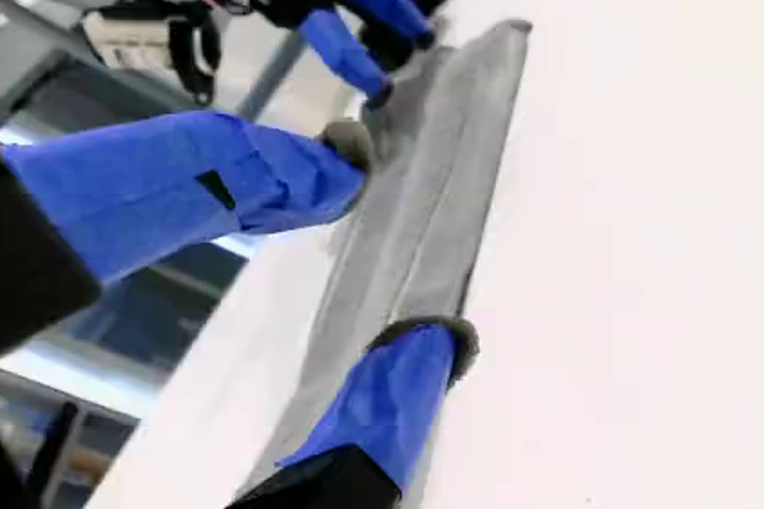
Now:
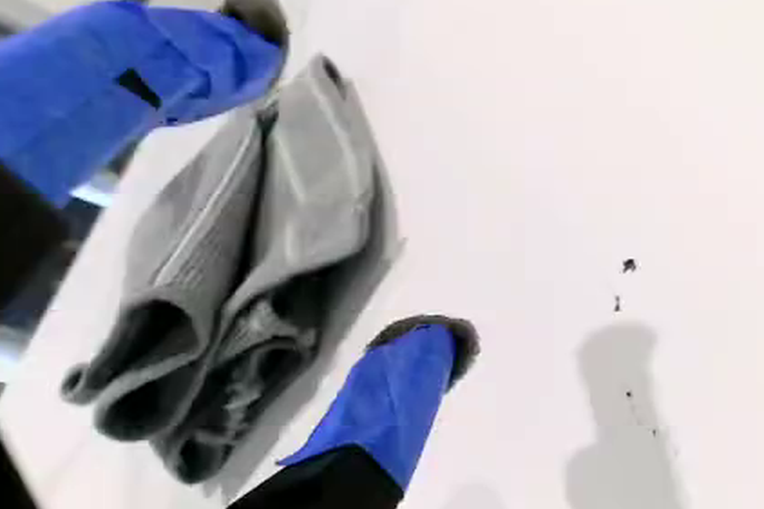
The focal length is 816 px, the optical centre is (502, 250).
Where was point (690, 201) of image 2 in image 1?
out of view
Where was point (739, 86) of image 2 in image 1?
out of view
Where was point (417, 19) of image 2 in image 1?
[574, 99]
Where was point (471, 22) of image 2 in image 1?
[632, 106]
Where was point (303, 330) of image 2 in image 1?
hidden
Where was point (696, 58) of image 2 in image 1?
out of view
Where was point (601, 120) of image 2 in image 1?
out of view
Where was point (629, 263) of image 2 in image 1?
out of view
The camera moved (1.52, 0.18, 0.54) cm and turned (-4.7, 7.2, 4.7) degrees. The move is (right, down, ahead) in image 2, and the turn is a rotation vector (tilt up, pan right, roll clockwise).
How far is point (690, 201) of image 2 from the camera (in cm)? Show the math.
In image 1: out of view, so can't triangulate
Estimated depth ≈ 17.0 cm
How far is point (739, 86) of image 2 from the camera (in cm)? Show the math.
In image 1: out of view, so can't triangulate
Estimated depth ≈ 17.3 cm
